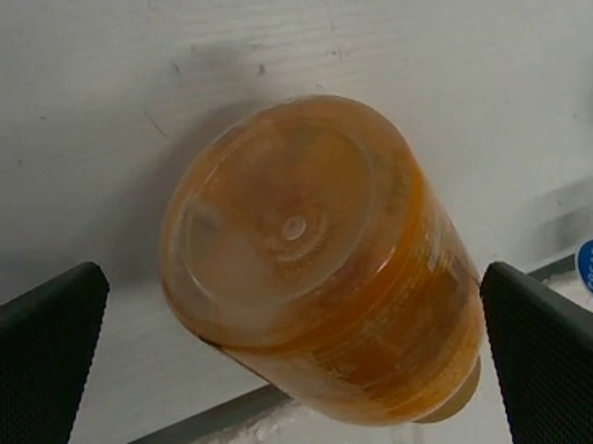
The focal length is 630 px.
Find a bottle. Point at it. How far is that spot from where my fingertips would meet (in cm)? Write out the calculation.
Where the fingertips would meet: pixel (284, 304), depth ≈ 14.8 cm
Bottle: pixel (315, 260), depth ≈ 12.9 cm
Forward = object depth - fingertip depth = 12.9 - 14.8 = -1.9 cm
Right of the fingertips ≈ 0.7 cm
Down from the fingertips ≈ -1.2 cm
Total distance = √(forward² + right² + down²) = √((-1.9)² + 0.7² + (-1.2)²) = 2.4 cm
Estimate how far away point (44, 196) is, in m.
0.15
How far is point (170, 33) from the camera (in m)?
0.16
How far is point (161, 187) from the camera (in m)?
0.17
